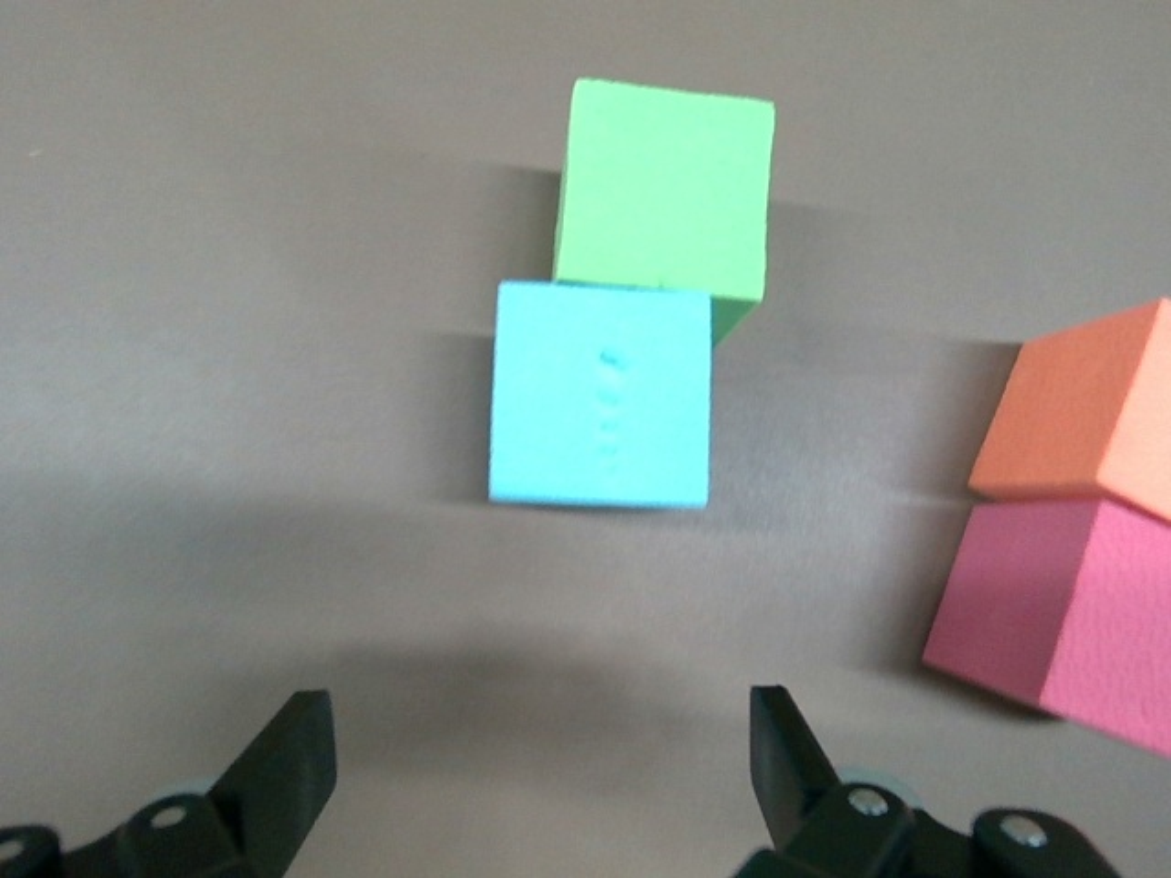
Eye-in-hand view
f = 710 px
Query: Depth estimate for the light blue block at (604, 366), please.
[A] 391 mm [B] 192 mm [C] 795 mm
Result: B
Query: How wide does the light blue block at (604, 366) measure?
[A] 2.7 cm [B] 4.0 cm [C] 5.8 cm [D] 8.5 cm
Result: C
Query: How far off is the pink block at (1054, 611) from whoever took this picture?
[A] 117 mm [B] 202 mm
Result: B
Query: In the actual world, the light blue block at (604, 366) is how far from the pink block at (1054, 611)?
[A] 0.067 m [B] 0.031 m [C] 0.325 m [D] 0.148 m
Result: D
